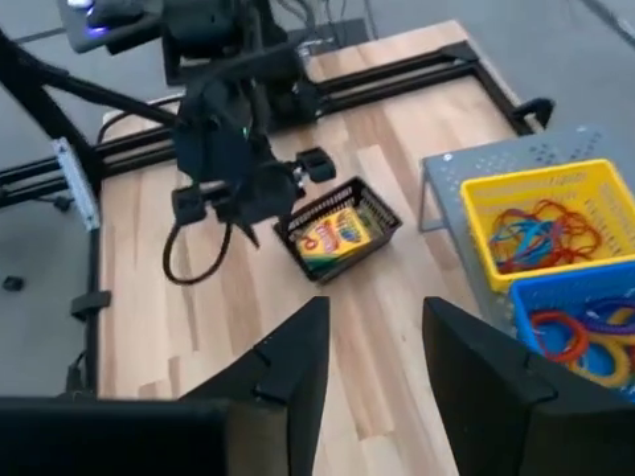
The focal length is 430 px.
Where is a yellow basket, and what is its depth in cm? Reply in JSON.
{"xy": [584, 184], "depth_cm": 44.5}
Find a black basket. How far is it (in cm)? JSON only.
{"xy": [355, 196], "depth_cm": 65.8}
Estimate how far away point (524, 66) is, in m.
2.14
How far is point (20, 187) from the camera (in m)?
0.79
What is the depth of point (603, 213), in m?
0.44
